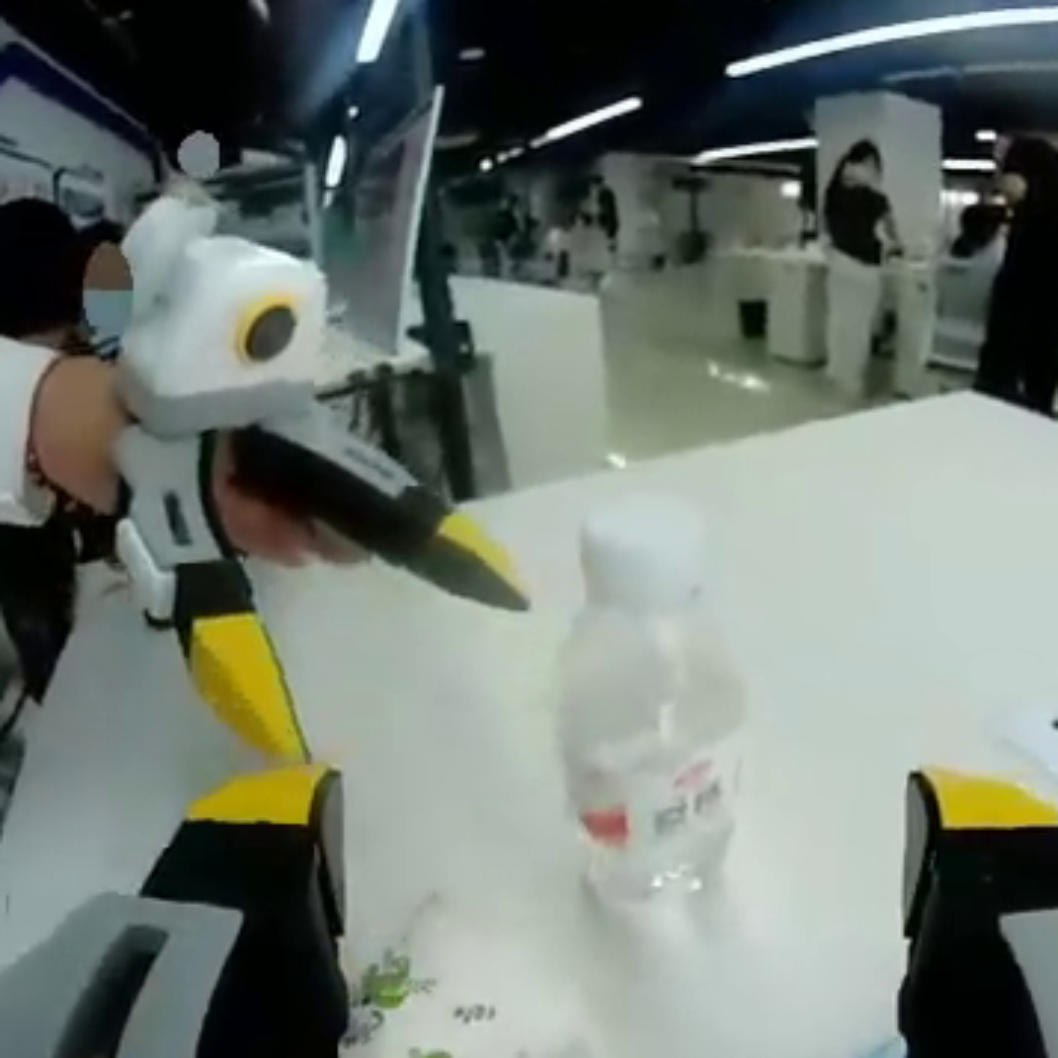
Question: Claim one: the bottle at <650, 694> is bigger than the white cap at <644, 543>. Claim two: the white cap at <644, 543> is bigger than the bottle at <650, 694>. Which claim is true, claim two or claim one?
Answer: Claim one

Question: Should I tell someone to clear more table space for the white cap at <644, 543> than for the bottle at <650, 694>?
Answer: No

